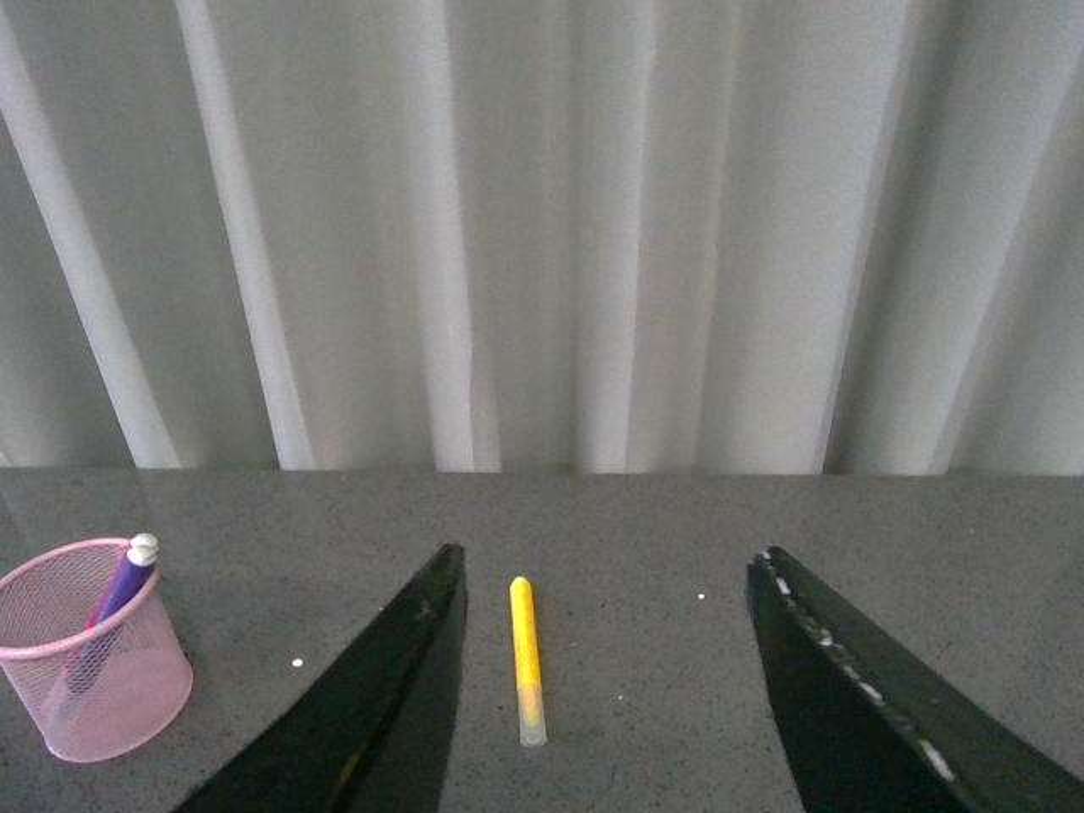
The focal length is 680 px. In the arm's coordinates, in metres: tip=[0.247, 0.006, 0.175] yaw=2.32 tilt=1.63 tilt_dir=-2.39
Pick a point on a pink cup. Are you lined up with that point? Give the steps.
Pink cup: at (132, 685)
Going straight down, the gripper lands: below the image
Error right in the image ≈ -0.245 m
Error up in the image ≈ 0.184 m
Image right, in the arm's axes = (cos(yaw), sin(yaw)) = (cos(2.32), sin(2.32)) = (-0.681, 0.732)
Image up, in the arm's axes = (-sin(yaw), cos(yaw)) = (-0.732, -0.681)
Move = error right * image right + error up * image up = -0.245 * (-0.681, 0.732) + 0.184 * (-0.732, -0.681) = (0.032, -0.305) m
Goal = tip + move = (0.247, 0.006) + (0.032, -0.305) = (0.279, -0.299) m
Distance to move = sqrt(0.032^2 + (-0.305)^2) = 0.307 m
Lined up (within 0.02 m)? 0.307 >= 0.02, so no
